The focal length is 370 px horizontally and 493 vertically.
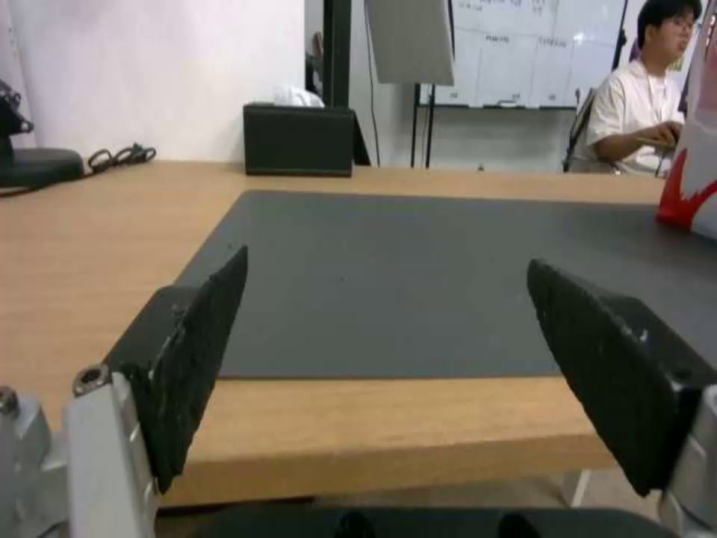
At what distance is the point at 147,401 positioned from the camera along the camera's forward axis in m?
0.08

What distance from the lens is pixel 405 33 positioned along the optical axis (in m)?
1.77

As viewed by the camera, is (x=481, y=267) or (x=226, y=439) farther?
(x=481, y=267)

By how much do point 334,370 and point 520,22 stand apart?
3156 mm

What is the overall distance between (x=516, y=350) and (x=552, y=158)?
3.47 metres

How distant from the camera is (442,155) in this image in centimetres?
309.5

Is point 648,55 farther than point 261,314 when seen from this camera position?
Yes

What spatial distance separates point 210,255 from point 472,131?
9.977 ft

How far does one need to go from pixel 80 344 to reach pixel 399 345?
0.23 m

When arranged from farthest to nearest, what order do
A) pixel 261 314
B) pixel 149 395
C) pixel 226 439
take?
1. pixel 261 314
2. pixel 226 439
3. pixel 149 395

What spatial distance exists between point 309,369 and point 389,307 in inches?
3.72

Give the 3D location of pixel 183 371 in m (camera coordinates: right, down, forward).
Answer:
(-0.043, 0.018, 0.088)

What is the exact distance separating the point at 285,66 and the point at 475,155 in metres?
2.68

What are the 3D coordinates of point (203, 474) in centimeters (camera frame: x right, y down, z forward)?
(-8.5, 8.4, 20.0)

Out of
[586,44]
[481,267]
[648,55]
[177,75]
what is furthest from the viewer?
[586,44]

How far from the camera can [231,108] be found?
0.76 m

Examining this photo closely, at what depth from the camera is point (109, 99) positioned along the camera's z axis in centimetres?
72.3

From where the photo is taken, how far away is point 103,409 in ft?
0.23

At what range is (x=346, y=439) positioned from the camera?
0.706 ft

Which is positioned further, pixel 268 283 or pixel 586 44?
pixel 586 44

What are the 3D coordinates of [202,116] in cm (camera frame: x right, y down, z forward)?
(-32.5, -24.4, 75.9)

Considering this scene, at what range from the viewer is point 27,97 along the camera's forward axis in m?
0.68

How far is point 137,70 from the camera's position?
2.354 feet
